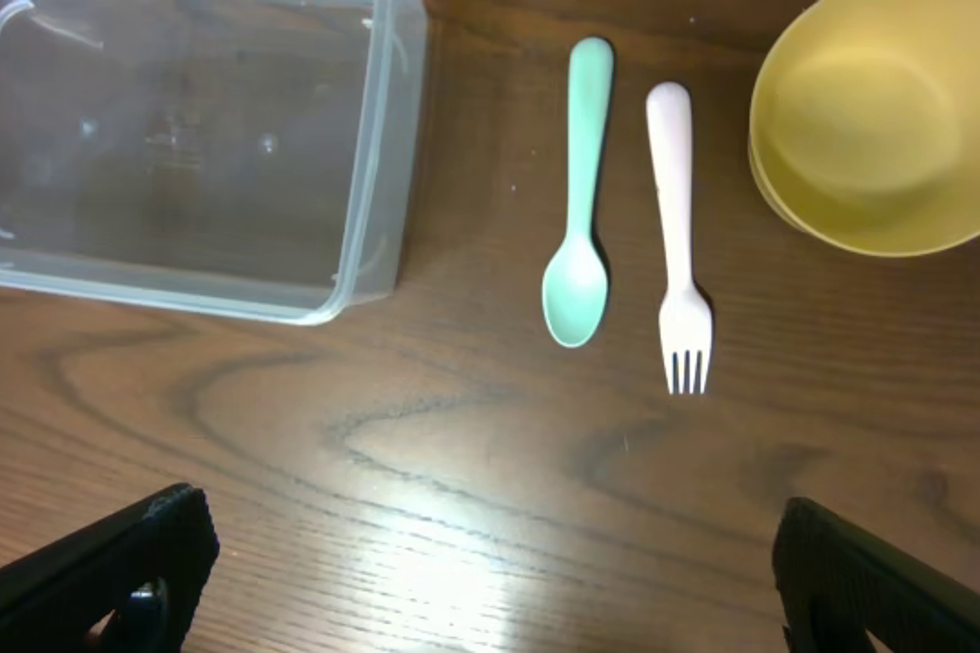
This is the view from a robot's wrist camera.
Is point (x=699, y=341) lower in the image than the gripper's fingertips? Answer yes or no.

No

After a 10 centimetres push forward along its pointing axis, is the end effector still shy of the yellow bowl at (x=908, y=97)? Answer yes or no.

Yes

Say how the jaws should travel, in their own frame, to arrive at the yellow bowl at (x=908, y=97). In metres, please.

right: 0.205, then up: 0.054, then forward: 0.235

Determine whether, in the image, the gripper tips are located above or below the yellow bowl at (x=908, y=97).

Below

